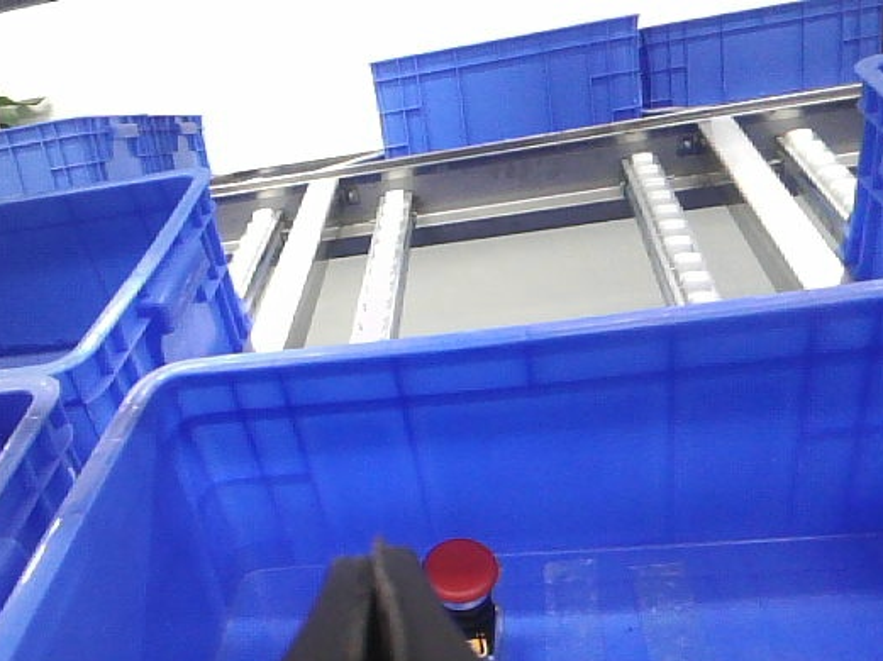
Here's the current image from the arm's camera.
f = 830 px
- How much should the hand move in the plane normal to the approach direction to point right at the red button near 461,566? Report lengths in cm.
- In gripper coordinates, pointing the fingers straight at the red button near 461,566 calls for a shift of 4.8 centimeters right and 16.3 centimeters down.
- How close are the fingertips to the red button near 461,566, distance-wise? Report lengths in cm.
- Measured from the fingertips, the red button near 461,566 is 31.6 centimeters away.
